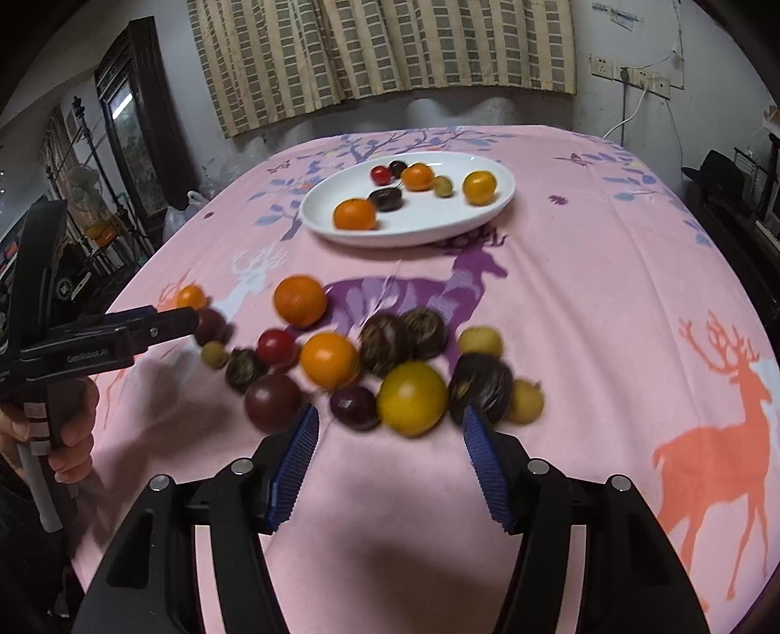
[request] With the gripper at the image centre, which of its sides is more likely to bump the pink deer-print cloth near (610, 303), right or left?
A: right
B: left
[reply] A
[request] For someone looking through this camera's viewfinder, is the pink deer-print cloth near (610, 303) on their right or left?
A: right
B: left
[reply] A
